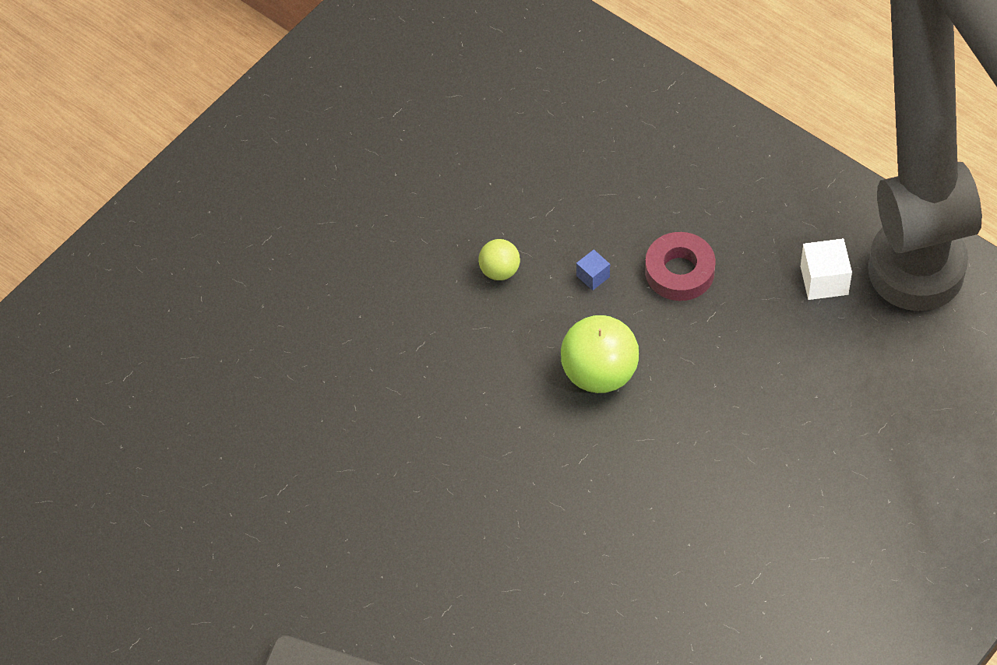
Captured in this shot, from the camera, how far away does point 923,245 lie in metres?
2.313

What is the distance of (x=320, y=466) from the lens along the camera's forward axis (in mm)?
2326

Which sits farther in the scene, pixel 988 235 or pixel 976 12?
pixel 988 235

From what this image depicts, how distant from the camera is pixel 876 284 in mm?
2396

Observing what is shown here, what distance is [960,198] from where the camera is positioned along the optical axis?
2.291m

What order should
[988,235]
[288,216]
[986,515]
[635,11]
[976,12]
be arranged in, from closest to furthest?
1. [976,12]
2. [986,515]
3. [288,216]
4. [988,235]
5. [635,11]

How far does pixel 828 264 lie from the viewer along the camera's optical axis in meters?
2.380

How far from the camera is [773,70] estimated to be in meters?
3.652

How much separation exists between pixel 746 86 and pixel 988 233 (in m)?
0.417

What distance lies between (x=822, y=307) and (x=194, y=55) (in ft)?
5.096

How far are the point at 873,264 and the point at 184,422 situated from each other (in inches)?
26.39

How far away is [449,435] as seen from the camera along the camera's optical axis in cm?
233.9

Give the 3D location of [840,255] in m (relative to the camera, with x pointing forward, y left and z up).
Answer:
(2.384, -0.325, 0.073)

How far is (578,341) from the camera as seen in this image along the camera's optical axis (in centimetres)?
231.6

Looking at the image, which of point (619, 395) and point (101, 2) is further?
point (101, 2)

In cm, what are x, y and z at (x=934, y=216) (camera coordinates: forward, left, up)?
(229.0, -39.8, 10.6)

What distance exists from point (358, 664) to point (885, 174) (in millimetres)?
1587
